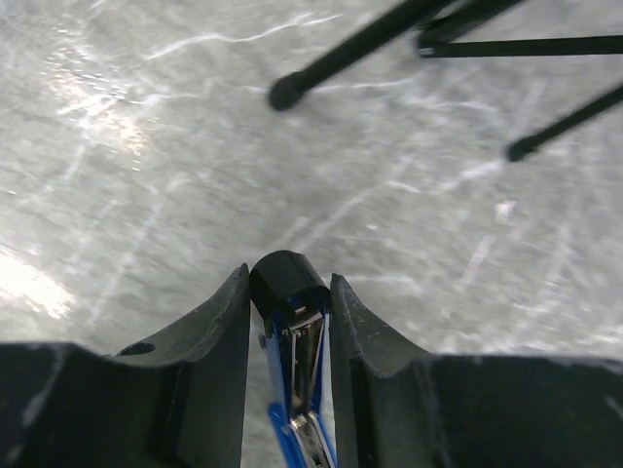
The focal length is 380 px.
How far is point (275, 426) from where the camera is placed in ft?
0.810

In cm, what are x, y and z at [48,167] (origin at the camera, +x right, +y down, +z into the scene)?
(-13.7, -3.6, 19.7)

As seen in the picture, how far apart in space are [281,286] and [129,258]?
4.54 inches

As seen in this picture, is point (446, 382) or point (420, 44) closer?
point (446, 382)

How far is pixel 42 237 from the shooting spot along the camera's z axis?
0.648 ft

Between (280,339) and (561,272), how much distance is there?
13.25 inches

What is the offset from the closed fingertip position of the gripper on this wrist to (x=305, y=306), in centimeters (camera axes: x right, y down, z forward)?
(0.4, 0.9, -0.4)

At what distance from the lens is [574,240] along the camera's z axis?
37.3 centimetres

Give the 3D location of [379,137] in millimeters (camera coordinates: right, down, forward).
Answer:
(50, -71, 276)

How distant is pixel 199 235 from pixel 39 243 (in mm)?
81

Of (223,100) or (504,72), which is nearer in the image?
(223,100)

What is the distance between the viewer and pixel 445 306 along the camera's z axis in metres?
0.310

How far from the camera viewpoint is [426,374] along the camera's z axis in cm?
4.1

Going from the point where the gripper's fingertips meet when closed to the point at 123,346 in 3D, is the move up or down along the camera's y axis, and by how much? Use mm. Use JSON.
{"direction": "down", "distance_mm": 45}

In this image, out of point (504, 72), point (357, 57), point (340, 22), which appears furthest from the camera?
point (504, 72)

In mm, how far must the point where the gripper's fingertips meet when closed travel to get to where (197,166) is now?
115

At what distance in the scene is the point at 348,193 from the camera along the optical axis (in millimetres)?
268

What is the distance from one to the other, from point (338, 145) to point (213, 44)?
10.0cm

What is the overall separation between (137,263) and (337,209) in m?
0.132

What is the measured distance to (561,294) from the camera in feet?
1.212

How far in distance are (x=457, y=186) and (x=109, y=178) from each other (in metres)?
0.250

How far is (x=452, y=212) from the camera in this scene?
1.008ft

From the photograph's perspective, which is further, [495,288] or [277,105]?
[495,288]

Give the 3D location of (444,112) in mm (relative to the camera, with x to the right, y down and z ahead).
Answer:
(106, -97, 298)

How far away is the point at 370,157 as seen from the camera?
0.899 ft

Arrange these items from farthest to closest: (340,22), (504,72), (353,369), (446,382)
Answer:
(504,72) > (340,22) > (353,369) > (446,382)

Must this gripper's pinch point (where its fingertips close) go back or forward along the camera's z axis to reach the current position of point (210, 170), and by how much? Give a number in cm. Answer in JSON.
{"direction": "forward", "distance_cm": 8.0}
